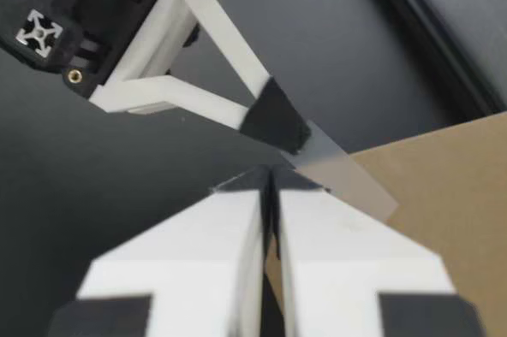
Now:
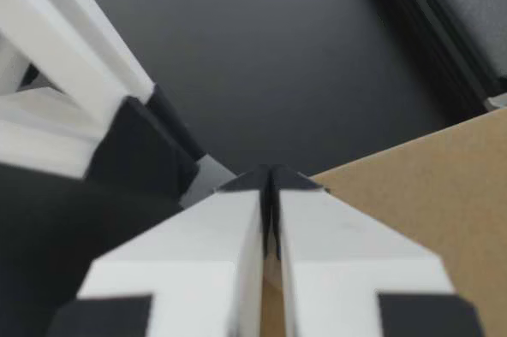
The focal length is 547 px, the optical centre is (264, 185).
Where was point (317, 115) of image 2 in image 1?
[362, 134]
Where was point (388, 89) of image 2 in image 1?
[419, 116]
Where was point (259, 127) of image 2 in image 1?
hidden
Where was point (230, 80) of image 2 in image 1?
[293, 104]
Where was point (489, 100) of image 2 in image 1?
hidden
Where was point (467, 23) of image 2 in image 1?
[483, 66]
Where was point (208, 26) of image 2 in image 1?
[275, 62]
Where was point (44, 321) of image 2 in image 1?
hidden
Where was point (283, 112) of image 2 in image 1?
[335, 130]
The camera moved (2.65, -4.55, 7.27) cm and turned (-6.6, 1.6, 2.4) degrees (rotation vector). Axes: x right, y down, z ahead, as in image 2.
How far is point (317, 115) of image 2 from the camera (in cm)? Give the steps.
In image 1: (362, 134)
Lens distortion: small
Without the rotation = (362, 134) rotated by (6.6, -1.6, -2.4) degrees = (344, 66)
Parallax in y = 66 - 115 = -49 px
Pixels from centre = 66 - 185 = -119 px
Depth = (focal length * move down - pixels from centre * move ahead) / parallax = (547 * (-4.55) - (-119) * 7.27) / (-49) = (-2488.85 - (-865.13)) / (-49) = -1623.72 / (-49) = 33.1 cm
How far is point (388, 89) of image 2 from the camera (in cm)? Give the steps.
In image 1: (419, 116)
Lens distortion: small
Without the rotation = (419, 116) rotated by (6.6, -1.6, -2.4) degrees = (401, 45)
Parallax in y = 45 - 89 = -44 px
Pixels from centre = 45 - 185 = -140 px
Depth = (focal length * move down - pixels from centre * move ahead) / parallax = (547 * (-4.55) - (-140) * 7.27) / (-44) = (-2488.85 - (-1017.8)) / (-44) = -1471.05 / (-44) = 33.4 cm
